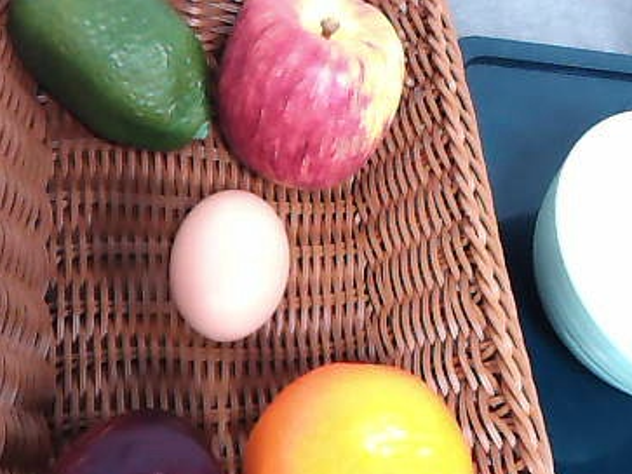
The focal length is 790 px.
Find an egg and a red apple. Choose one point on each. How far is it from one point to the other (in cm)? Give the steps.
Egg: at (230, 255), depth ~ 28.0 cm
Red apple: at (312, 63), depth ~ 28.1 cm
Difference in the image plane ~ 7.4 cm
Depth difference = 28.1 - 28.0 = 0.1 cm
Distance = sqrt(difference in the image plane**2 + depth difference**2) = sqrt(7.4**2 + 0.1**2) = 7.4 cm
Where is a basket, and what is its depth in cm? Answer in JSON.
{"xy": [56, 333], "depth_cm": 29.3}
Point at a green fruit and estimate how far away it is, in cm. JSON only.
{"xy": [103, 44], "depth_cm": 28.0}
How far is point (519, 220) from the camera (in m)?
0.394
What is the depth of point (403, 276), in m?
0.327
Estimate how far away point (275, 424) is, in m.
0.259
